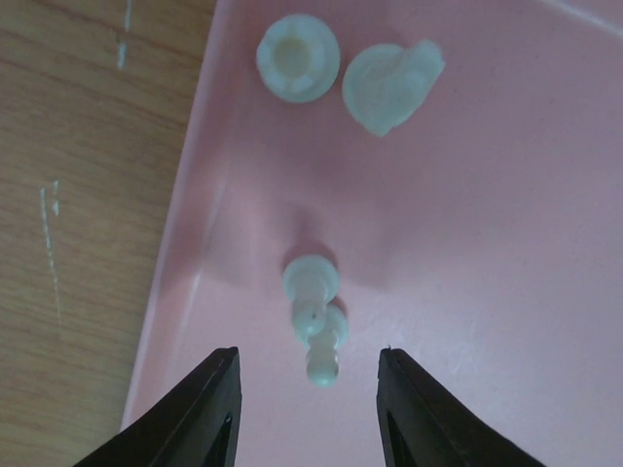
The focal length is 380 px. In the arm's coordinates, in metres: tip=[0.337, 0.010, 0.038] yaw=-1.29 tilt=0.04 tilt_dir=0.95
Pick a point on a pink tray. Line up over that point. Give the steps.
Pink tray: pixel (470, 224)
Going straight down, the gripper lands at: (310, 372)
Gap right in the image ≈ 0.042 m
Gap up in the image ≈ 0.031 m
Image right, in the arm's axes = (cos(yaw), sin(yaw)) = (cos(-1.29), sin(-1.29)) = (0.277, -0.961)
Image up, in the arm's axes = (-sin(yaw), cos(yaw)) = (0.961, 0.277)
Move = gap right * image right + gap up * image up = 0.042 * (0.277, -0.961) + 0.031 * (0.961, 0.277) = (0.041, -0.032) m
New position = tip + move = (0.337, 0.010) + (0.041, -0.032) = (0.378, -0.022) m
Distance to move = sqrt(0.041^2 + (-0.032)^2) = 0.052 m
Lined up before moving (within 0.02 m)? 0.052 >= 0.02, so no
